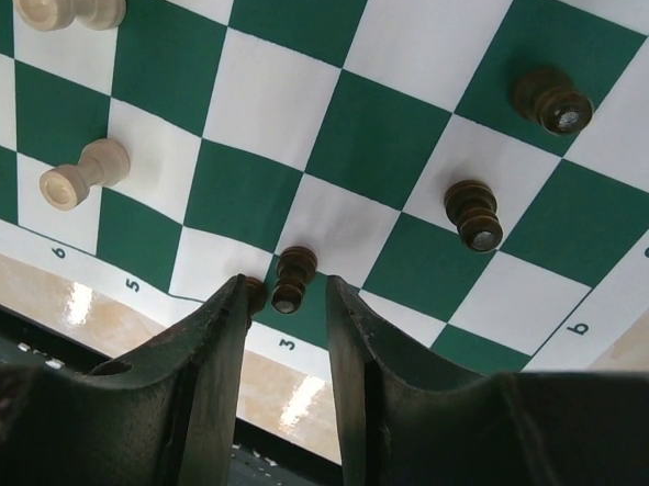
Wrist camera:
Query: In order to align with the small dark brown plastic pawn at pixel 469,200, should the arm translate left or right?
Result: Right
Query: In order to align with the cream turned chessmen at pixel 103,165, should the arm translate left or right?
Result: Left
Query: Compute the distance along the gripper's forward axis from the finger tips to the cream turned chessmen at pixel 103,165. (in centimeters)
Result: 3.4 centimeters
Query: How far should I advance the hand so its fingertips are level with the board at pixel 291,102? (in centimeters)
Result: 4.0 centimeters
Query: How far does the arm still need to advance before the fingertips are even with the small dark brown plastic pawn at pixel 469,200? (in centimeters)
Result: 1.2 centimeters
